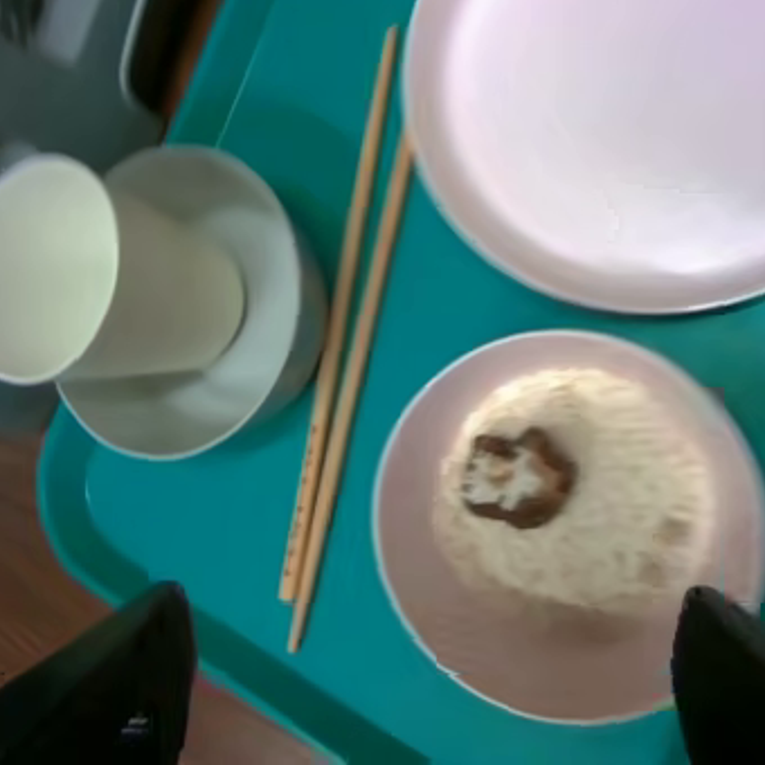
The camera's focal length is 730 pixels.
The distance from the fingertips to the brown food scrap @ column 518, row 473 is 15.1 centimetres.
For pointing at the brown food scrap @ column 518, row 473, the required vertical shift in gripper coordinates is down.
